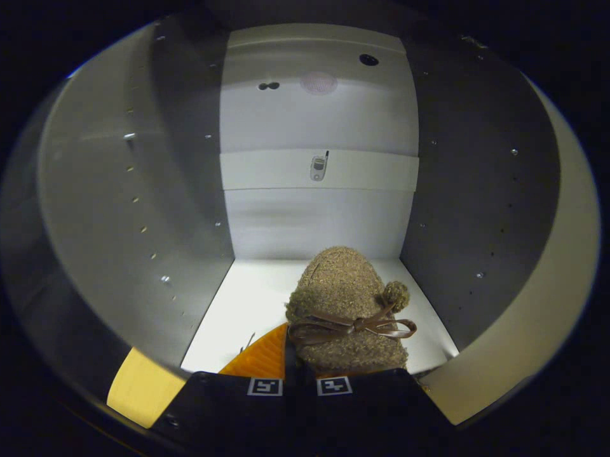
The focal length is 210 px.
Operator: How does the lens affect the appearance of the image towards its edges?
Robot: The wide-angle lens makes the view appear curved, with dark areas around the edges.
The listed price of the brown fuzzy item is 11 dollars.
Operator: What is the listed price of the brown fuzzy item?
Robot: The listed price of the brown fuzzy item is 11 dollars.
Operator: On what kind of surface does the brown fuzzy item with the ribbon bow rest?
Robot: It rests on a flat white surface.
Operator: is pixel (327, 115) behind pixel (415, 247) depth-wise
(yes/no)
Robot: no
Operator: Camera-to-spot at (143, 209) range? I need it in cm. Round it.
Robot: 15
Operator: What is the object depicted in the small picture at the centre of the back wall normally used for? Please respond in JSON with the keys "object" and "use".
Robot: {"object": "mobile phone", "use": "making and receiving calls"}
